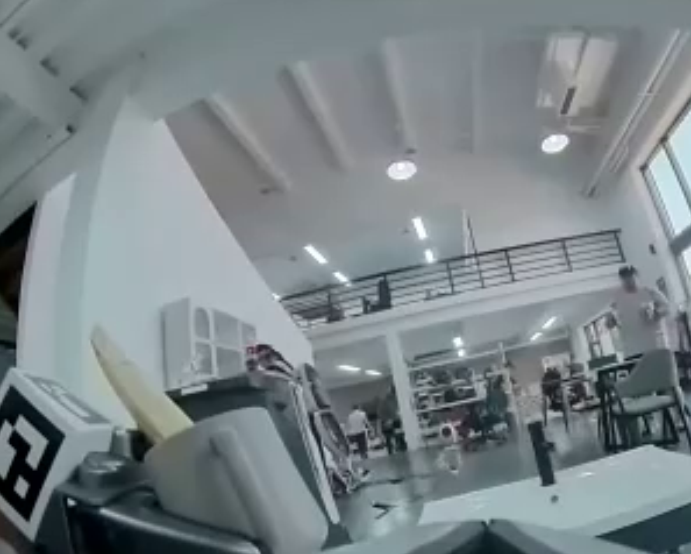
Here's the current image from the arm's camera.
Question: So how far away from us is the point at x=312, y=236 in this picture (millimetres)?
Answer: 7382 mm.

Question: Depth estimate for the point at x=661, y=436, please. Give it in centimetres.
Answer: 168.5 cm.

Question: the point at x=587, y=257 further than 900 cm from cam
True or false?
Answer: False.

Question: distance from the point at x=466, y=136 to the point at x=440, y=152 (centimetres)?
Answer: 65.0 cm.

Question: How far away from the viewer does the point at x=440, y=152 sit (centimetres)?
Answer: 693.7 cm.

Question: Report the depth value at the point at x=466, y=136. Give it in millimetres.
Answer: 6436 mm.

